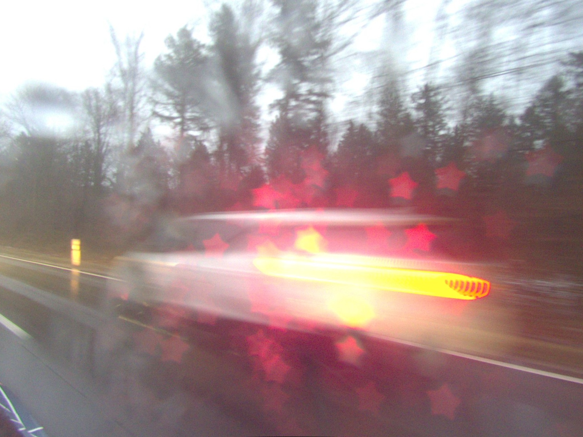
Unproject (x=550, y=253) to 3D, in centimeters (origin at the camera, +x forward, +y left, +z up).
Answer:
(220, -158, -21)

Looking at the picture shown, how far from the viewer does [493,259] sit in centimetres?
235

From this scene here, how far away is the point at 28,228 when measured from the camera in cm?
4085

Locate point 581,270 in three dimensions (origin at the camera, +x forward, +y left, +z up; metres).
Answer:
(2.16, -1.73, -0.30)

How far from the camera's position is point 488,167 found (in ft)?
8.14

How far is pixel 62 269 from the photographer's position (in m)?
13.5

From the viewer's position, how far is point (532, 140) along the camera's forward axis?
9.49m

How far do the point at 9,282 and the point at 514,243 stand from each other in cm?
1180

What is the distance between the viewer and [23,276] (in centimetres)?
1143

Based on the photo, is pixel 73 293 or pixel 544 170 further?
pixel 73 293

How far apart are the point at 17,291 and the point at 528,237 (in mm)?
10153

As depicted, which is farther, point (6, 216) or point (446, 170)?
point (6, 216)

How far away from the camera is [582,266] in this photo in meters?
2.13

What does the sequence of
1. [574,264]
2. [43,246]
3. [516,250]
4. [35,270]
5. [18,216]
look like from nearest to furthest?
1. [574,264]
2. [516,250]
3. [35,270]
4. [43,246]
5. [18,216]

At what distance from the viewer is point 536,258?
2225 mm

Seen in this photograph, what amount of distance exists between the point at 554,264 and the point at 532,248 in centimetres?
14

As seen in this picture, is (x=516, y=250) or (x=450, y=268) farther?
(x=450, y=268)

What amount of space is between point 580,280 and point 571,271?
62 millimetres

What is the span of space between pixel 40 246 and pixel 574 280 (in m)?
39.3

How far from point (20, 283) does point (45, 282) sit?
0.58 m

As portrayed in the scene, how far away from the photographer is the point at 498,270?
230 centimetres

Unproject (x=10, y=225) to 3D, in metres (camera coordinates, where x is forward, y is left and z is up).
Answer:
(43.71, 33.62, -0.79)

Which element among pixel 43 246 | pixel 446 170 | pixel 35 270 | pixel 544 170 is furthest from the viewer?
pixel 43 246
